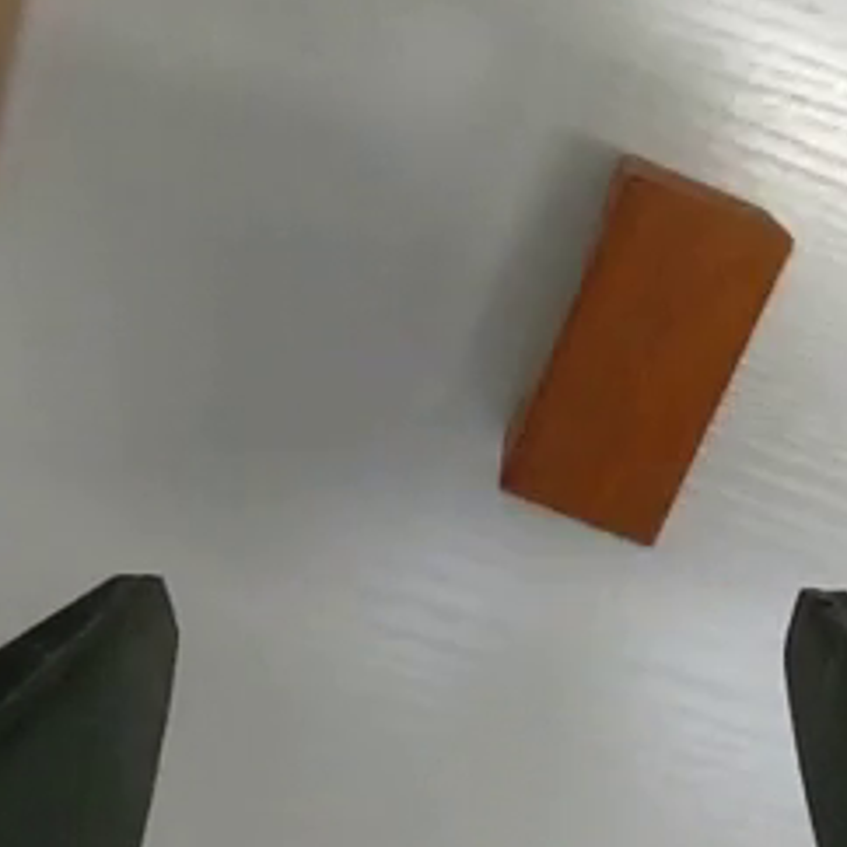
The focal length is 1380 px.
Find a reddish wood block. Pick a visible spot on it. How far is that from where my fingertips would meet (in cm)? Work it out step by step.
Where the fingertips would meet: pixel (468, 623), depth ~ 14.9 cm
Reddish wood block: pixel (684, 267), depth ~ 22.6 cm
Ahead = object depth - fingertip depth = 22.6 - 14.9 = 7.7 cm
Right of the fingertips ~ 3.4 cm
Down from the fingertips ~ -4.7 cm
Distance = sqrt(ahead**2 + right**2 + down**2) = sqrt(7.7**2 + 3.4**2 + (-4.7)**2) = 9.6 cm
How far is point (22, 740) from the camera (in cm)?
10.2
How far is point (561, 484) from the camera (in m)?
0.239
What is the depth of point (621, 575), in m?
0.275
